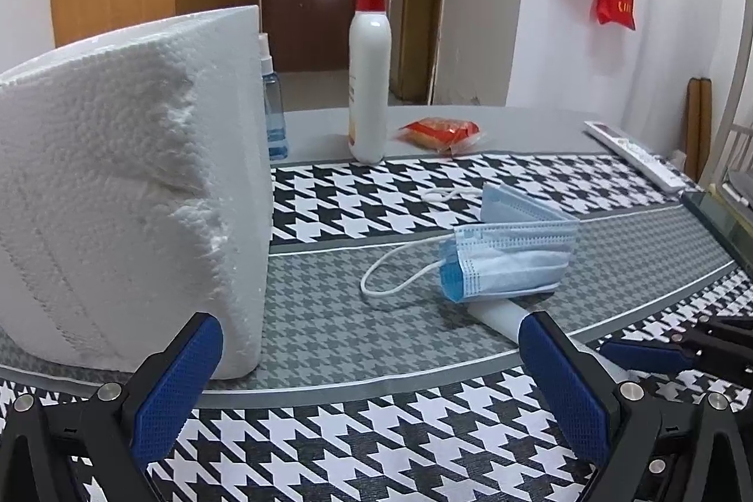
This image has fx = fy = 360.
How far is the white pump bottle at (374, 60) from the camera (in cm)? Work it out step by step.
Real size ≈ 3.7 cm
Edges: (348, 60), (390, 60)
Size in the image = 390 - 348 = 42 px
Depth = focal length * real size / size in the image = 360 * 3.7 / 42 = 31.7 cm
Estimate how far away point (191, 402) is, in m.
0.080
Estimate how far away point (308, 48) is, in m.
3.483
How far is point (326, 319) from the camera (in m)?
0.201
